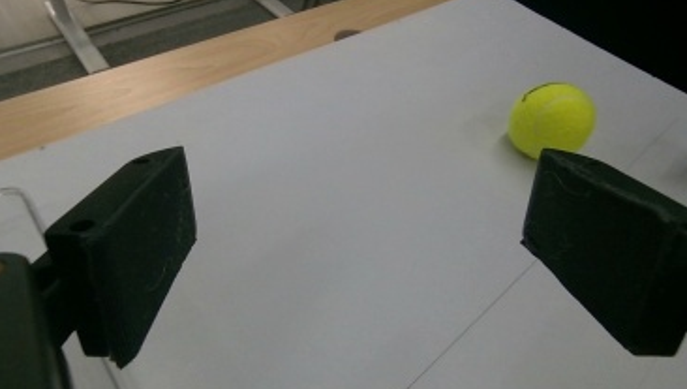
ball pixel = [552, 119]
